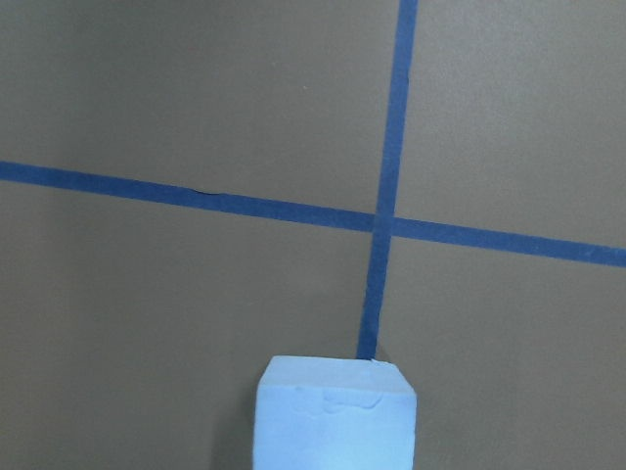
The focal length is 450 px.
> Depth to the surface at (519,416), please. Measure in centimeters. A rough figure will do. Leave out the unit.
23
> So how far away from us is the surface at (67,135) in this picture (centimeters)? A rough figure will do. Leave out the unit.
23
> Depth of the surface at (383,260) from the viewer (centimeters)? A rough figure will do. Leave out the unit.
23
> What is the distance between the camera and the surface at (9,128) (centimeters)? A rough figure will do. Leave out the unit.
23
> What's the range from the camera to the surface at (574,351) (centimeters)? A rough figure will do. Leave out the unit.
23
> Estimate the distance from the camera to the surface at (240,241). Measure in centimeters. A rough figure will do. Leave out the unit.
23
